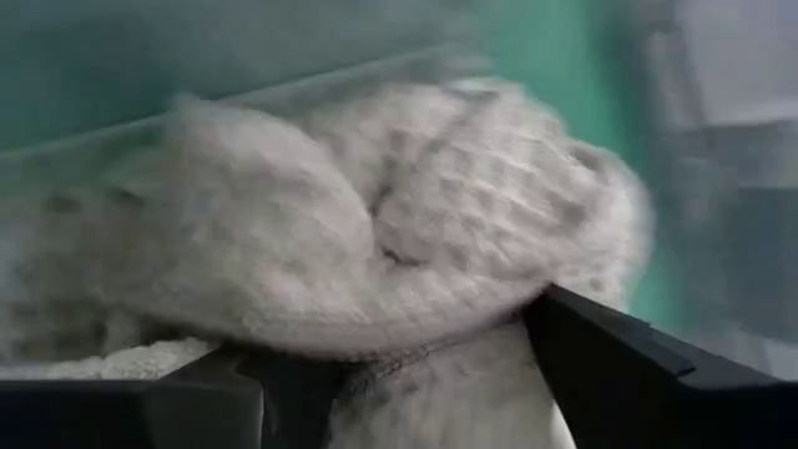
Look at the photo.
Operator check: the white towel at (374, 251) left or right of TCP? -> Left
